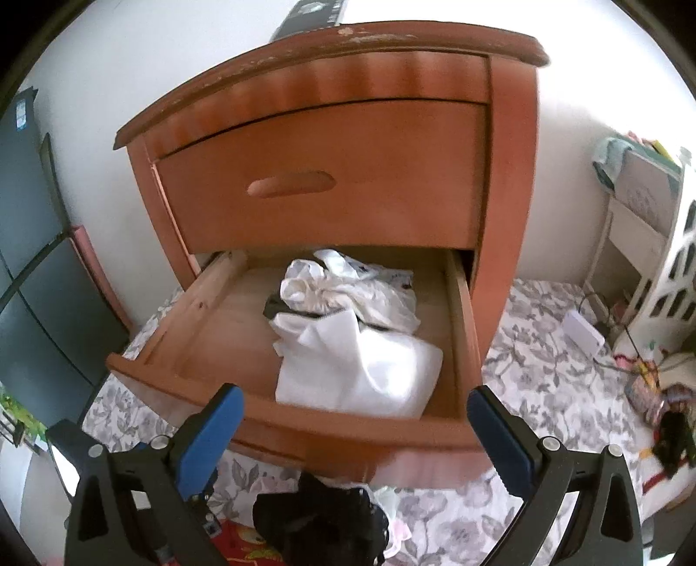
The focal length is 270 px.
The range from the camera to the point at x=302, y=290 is 30 centimetres.
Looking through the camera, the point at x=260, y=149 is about 22 centimetres away.
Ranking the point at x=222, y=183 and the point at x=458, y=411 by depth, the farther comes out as the point at x=222, y=183.
